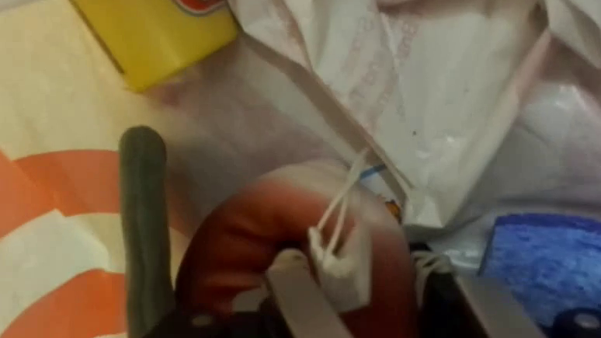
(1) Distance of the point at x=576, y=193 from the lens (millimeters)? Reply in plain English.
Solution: The point at x=576, y=193 has a depth from the camera of 162 mm.
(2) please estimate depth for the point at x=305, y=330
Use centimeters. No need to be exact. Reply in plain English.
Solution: In camera coordinates, the point at x=305, y=330 has a depth of 11 cm.
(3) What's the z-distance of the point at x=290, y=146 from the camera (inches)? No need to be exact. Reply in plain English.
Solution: Seen from the camera, the point at x=290, y=146 lies at a depth of 7 in.
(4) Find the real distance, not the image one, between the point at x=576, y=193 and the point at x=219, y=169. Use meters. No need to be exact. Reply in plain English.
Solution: The real-world distance between the point at x=576, y=193 and the point at x=219, y=169 is approximately 0.11 m.
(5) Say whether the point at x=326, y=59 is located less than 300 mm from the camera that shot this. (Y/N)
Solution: Y
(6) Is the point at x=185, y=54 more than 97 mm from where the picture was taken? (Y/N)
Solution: Y
